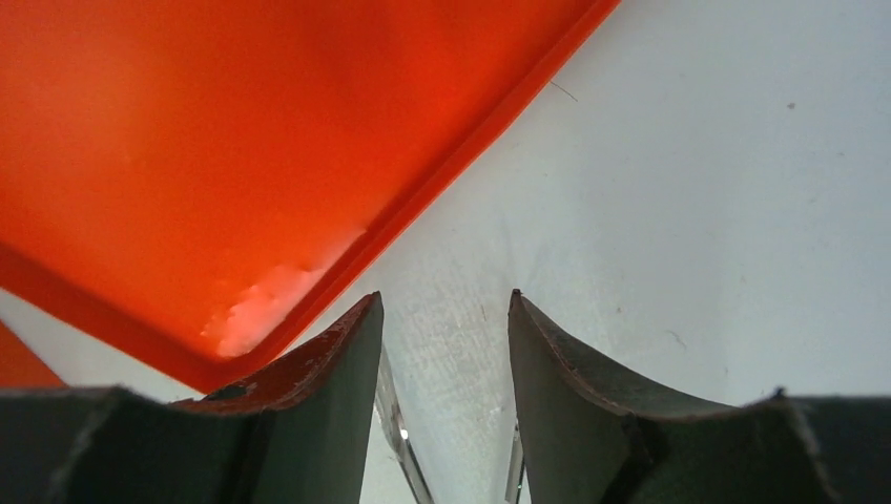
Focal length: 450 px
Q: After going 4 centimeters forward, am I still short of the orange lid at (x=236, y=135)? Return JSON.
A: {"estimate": true}
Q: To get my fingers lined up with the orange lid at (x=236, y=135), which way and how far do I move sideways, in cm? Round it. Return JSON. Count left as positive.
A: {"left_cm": 9}
